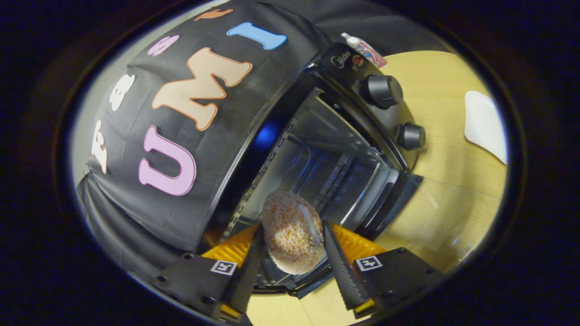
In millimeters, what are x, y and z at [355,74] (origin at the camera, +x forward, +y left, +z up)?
(83, -47, 83)

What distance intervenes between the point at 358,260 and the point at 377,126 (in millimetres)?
116

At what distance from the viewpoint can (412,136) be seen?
11.0cm

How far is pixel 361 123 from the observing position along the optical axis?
0.375ft

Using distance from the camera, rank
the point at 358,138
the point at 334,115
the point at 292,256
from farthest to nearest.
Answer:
the point at 358,138 > the point at 334,115 > the point at 292,256

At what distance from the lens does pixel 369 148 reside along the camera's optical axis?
15.4cm

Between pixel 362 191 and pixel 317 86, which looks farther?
pixel 362 191

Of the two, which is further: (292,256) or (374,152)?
(374,152)

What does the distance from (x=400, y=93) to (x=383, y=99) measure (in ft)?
0.072

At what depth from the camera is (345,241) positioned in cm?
9.2

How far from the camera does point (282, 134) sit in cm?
8.5

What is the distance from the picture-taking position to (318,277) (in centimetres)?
14.9

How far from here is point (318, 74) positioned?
0.254ft

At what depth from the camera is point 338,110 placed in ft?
0.371

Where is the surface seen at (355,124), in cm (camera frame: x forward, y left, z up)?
(12.1, -5.6, 4.6)

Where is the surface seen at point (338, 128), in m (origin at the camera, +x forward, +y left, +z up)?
(0.152, -0.049, 0.051)

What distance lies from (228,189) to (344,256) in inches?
3.31

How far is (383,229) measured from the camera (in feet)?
0.455

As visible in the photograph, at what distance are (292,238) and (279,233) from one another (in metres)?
0.011

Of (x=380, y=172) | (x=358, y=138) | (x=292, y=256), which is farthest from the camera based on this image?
(x=380, y=172)

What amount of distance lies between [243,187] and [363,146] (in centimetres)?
14.1

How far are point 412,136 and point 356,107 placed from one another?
0.073 m

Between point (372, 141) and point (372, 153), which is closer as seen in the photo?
point (372, 141)
